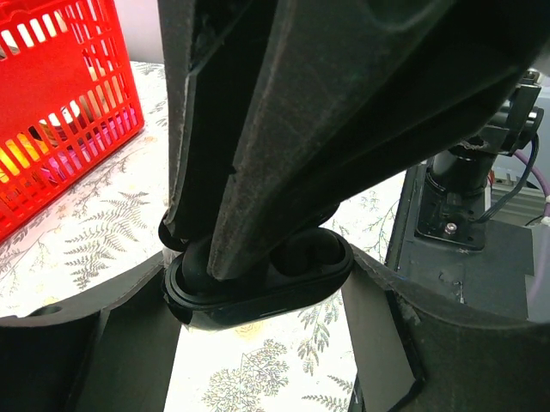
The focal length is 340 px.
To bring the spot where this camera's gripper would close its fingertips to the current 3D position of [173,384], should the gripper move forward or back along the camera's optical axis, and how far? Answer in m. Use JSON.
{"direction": "forward", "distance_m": 0.143}

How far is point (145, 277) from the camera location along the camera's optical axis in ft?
0.327

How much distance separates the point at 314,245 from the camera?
0.373ft

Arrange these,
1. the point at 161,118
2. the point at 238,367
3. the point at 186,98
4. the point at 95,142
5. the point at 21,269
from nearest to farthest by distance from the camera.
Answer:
the point at 186,98 < the point at 238,367 < the point at 21,269 < the point at 95,142 < the point at 161,118

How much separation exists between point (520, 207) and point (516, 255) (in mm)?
73

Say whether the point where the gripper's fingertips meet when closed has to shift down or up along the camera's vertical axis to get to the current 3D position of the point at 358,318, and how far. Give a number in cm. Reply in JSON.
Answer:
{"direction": "down", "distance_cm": 2.0}

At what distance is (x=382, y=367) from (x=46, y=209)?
19.97 inches

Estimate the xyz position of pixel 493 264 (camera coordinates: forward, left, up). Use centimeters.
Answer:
(34.2, -23.1, -5.7)

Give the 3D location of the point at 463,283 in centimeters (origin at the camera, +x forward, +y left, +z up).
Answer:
(33.2, -19.4, -7.4)

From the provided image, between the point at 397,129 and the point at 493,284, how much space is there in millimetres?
343

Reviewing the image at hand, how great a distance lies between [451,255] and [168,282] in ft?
1.115

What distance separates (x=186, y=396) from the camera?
0.936ft

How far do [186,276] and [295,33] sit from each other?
7.7cm

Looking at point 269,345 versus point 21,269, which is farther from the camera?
point 21,269

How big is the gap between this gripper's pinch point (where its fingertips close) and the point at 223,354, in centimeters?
19.9

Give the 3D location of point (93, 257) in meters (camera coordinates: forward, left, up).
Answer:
(0.399, 0.209, -0.058)

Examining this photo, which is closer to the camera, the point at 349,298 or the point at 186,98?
the point at 186,98

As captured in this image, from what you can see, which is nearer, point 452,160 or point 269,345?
point 269,345

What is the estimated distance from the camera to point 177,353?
1.022 ft

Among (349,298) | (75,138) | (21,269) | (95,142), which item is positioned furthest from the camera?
(95,142)

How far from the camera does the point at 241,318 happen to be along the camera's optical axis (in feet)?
0.348

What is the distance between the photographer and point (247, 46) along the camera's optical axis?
6.1 cm

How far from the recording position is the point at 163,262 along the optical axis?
0.375 feet

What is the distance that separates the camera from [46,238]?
0.429 metres

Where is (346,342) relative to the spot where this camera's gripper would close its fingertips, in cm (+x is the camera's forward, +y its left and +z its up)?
(15.3, -7.2, -10.3)

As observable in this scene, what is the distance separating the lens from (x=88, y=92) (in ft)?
1.506
